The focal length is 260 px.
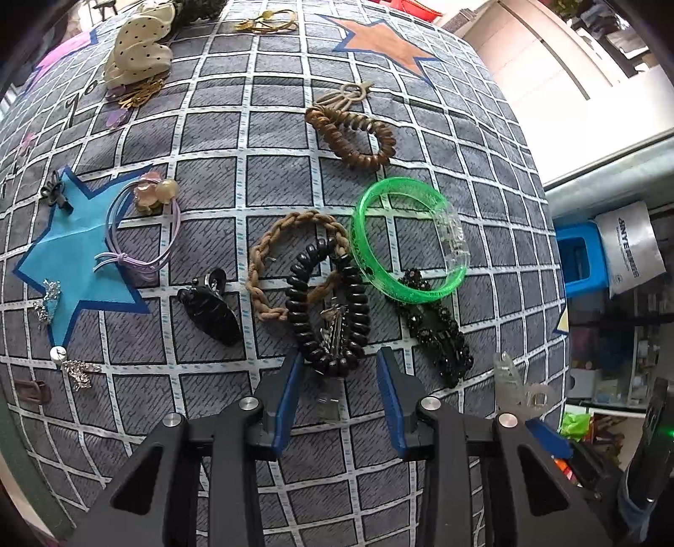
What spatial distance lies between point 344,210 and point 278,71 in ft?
0.428

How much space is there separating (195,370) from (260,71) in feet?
0.683

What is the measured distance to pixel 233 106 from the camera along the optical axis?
132 millimetres

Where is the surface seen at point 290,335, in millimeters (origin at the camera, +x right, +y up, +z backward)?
(-25, -24, -129)

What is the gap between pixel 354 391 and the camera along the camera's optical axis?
0.135 m

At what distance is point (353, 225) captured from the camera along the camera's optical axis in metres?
0.136

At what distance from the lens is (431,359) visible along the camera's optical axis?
0.492ft

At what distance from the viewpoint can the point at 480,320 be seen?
0.169 metres

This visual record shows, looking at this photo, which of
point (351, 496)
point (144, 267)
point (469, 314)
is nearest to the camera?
point (144, 267)

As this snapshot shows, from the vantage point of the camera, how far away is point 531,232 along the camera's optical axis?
20.8 centimetres

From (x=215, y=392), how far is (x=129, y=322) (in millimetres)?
60

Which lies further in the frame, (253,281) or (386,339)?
(386,339)

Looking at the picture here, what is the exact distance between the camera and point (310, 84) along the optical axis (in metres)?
0.150

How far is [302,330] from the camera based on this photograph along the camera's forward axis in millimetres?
119

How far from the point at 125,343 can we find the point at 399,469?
182 mm

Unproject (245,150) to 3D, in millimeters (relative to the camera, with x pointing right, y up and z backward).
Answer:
(-56, 82, -132)
